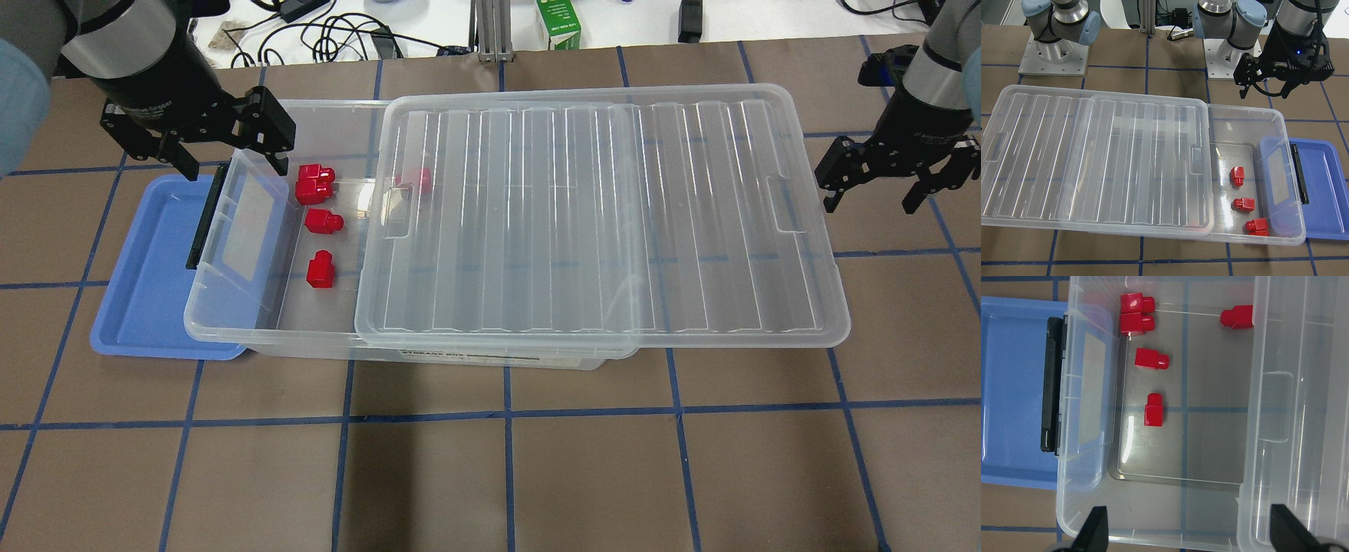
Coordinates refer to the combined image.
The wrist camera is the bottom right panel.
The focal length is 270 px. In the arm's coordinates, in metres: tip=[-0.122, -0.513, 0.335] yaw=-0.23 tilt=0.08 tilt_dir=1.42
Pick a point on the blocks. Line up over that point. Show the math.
Blocks: pixel (1153, 408)
Going straight down, the gripper lands at: (1176, 440)
Gap right in the picture: about -0.037 m
Gap up in the picture: about 0.059 m
Picture right, in the arm's axes = (cos(yaw), sin(yaw)) = (cos(-0.23), sin(-0.23)) = (0.974, -0.228)
Picture up, in the arm's axes = (-sin(yaw), cos(yaw)) = (0.228, 0.974)
Move = gap right * picture right + gap up * picture up = -0.037 * (0.974, -0.228) + 0.059 * (0.228, 0.974) = (-0.023, 0.066) m
New position = tip + move = (-0.122, -0.513) + (-0.023, 0.066) = (-0.145, -0.447) m
Length of the move = sqrt((-0.023)^2 + 0.066^2) = 0.070 m
Lined up to begin with (within 0.02 m)? 0.070 >= 0.02, so no
